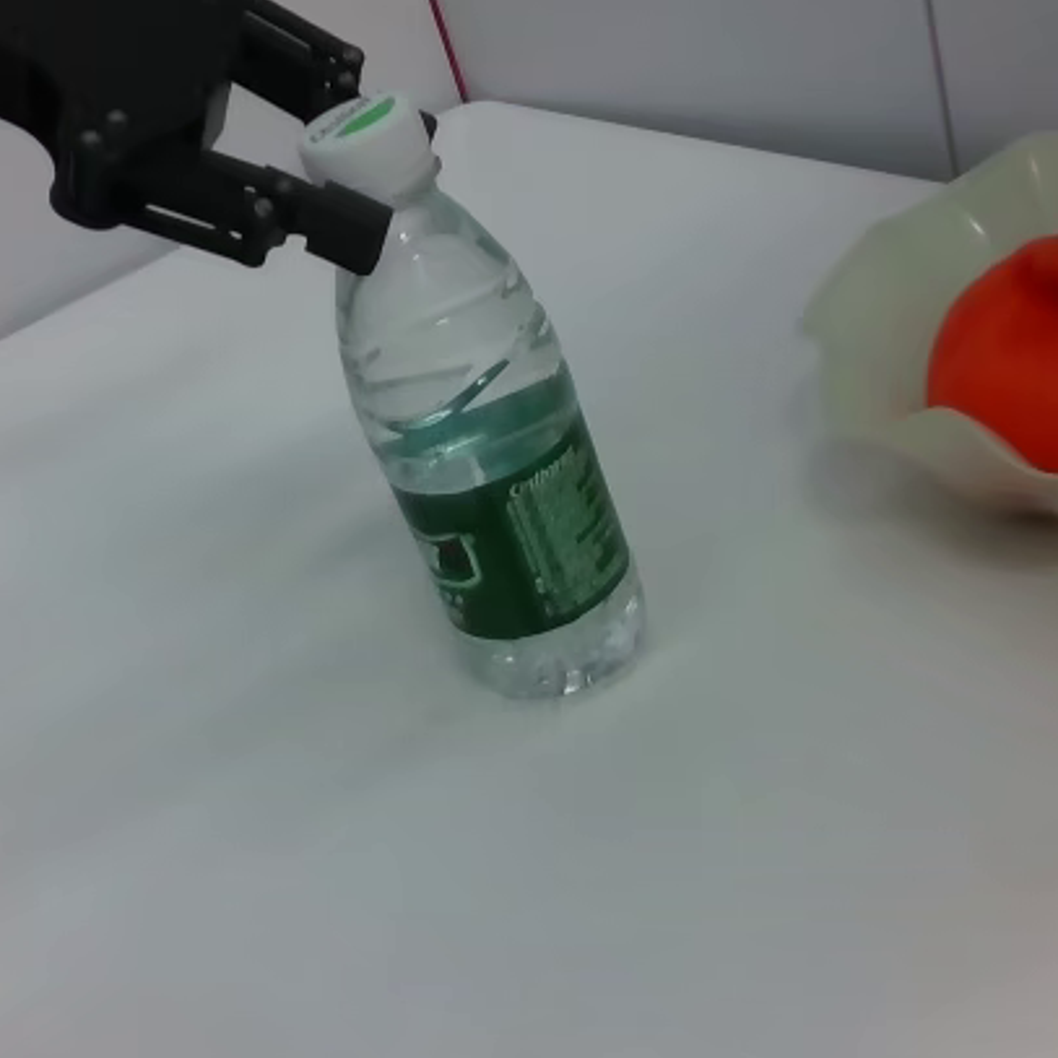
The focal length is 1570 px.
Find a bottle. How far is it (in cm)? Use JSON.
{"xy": [461, 388], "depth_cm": 41.8}
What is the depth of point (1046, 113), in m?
0.639
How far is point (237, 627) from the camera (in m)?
0.569
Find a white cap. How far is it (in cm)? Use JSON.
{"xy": [370, 146], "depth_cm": 39.4}
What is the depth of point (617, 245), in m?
0.743
